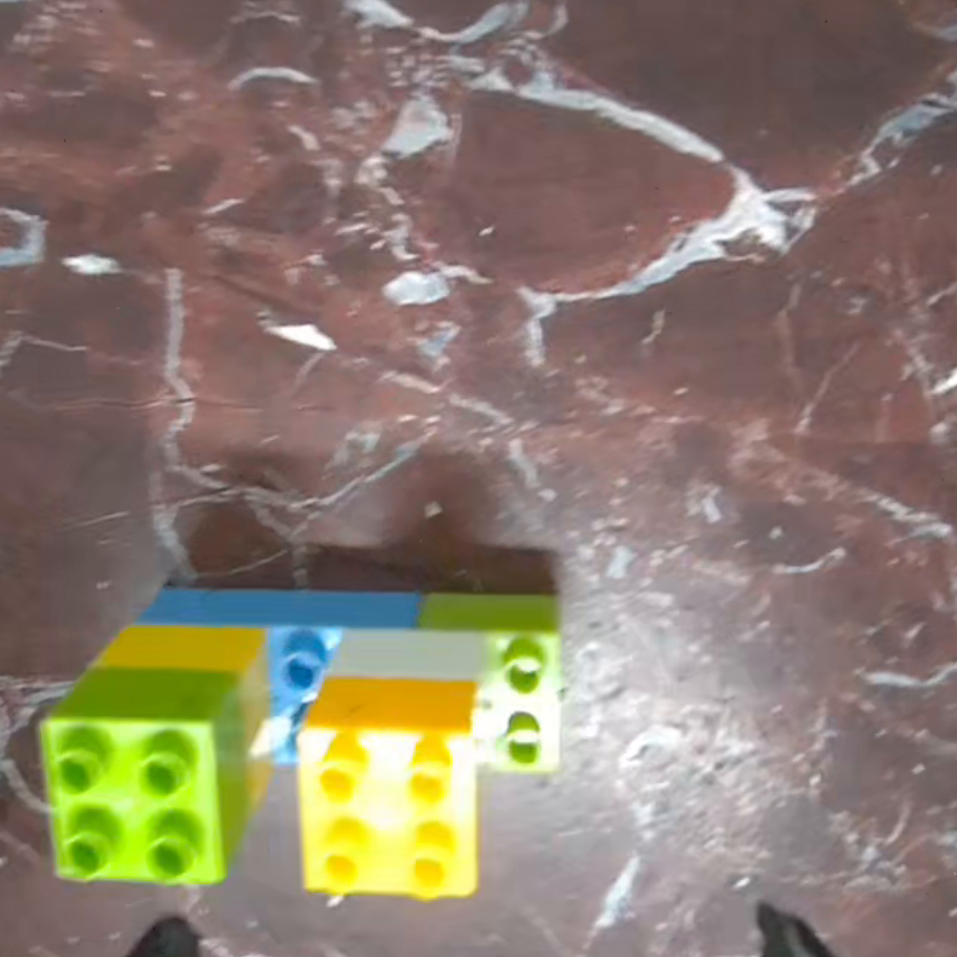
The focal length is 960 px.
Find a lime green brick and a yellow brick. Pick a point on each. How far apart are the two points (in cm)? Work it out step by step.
Lime green brick: pixel (148, 766), depth ≈ 17.5 cm
Yellow brick: pixel (386, 755), depth ≈ 17.3 cm
Offset in the image plane ≈ 4.4 cm
Depth offset = 17.5 - 17.3 = 0.2 cm
Distance = √(offset in the image plane² + depth offset²) = √(4.4² + 0.2²) = 4.4 cm
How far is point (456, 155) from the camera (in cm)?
20.5
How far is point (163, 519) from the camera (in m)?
0.228
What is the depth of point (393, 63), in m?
0.202
